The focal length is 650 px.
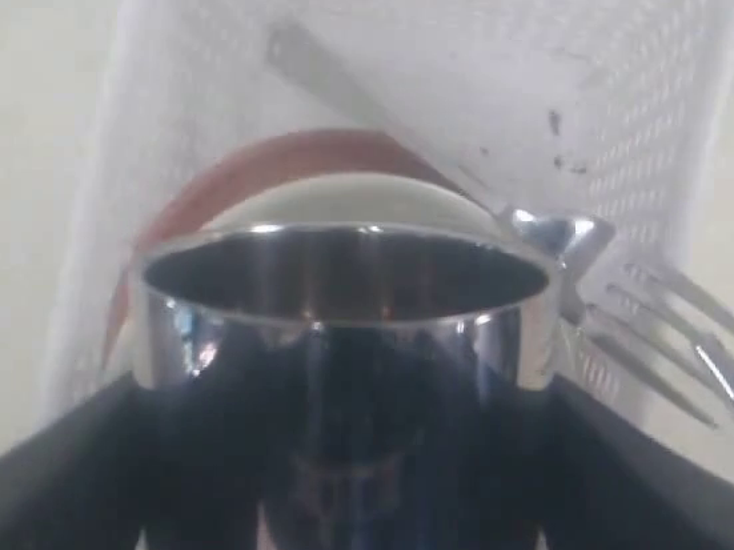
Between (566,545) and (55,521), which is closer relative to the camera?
(55,521)

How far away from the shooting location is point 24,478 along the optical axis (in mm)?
77

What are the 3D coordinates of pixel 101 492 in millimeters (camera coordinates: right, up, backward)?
(-36, -30, -90)

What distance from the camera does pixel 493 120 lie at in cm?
24.7

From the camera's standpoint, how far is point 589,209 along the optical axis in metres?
0.245

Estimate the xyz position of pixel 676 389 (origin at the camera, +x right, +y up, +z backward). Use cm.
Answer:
(11.4, -4.2, -24.9)

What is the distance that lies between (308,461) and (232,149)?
0.200 meters

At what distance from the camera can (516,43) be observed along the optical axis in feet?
0.787

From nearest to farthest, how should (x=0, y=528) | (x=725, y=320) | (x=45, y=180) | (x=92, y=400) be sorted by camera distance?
(x=0, y=528), (x=92, y=400), (x=725, y=320), (x=45, y=180)

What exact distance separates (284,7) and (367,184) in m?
0.117

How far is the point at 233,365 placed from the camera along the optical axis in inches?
3.13

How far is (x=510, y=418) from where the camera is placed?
9.6 cm

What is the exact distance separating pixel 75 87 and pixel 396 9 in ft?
0.453

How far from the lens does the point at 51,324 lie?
284 millimetres

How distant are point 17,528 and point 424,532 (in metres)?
0.047

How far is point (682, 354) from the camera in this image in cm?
24.6

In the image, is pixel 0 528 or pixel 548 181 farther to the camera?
pixel 548 181
